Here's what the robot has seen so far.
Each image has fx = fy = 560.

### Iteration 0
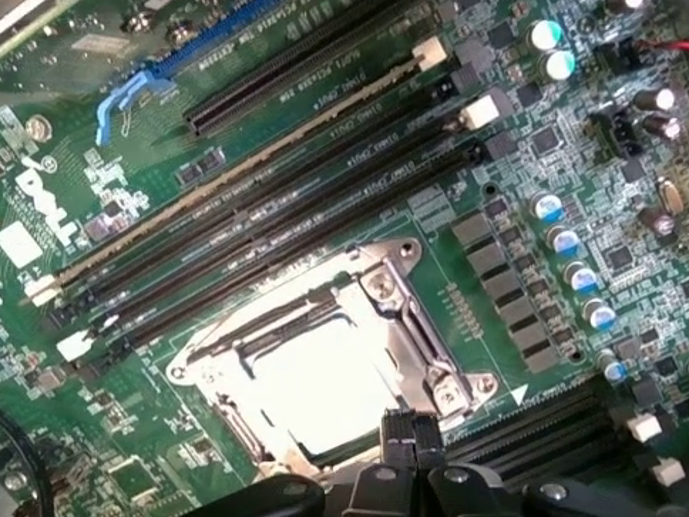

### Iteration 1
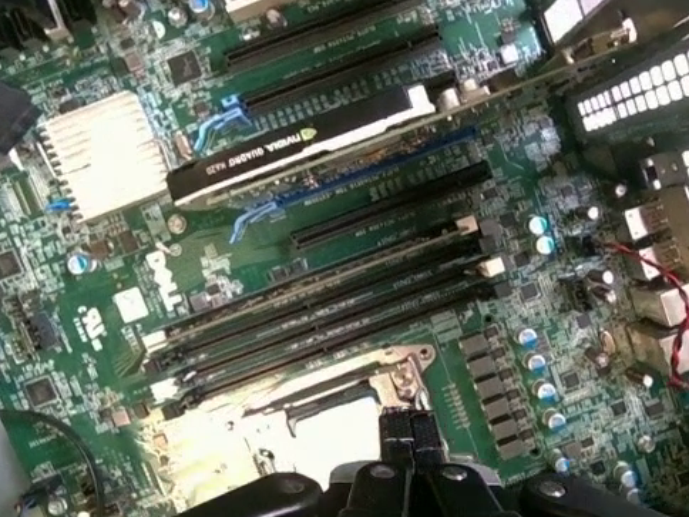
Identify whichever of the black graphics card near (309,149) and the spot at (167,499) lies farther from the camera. Looks like the spot at (167,499).
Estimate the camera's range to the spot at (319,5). It's about 240 millimeters away.
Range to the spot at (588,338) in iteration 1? Maybe 248 millimeters.
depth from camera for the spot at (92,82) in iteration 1 About 244 millimeters from the camera.
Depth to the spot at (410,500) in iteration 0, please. 98 millimeters or so.
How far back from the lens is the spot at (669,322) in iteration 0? Maybe 182 millimeters.
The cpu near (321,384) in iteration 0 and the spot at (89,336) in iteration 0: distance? Straight line: 77 millimeters.
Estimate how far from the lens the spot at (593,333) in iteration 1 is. Somewhere near 249 millimeters.
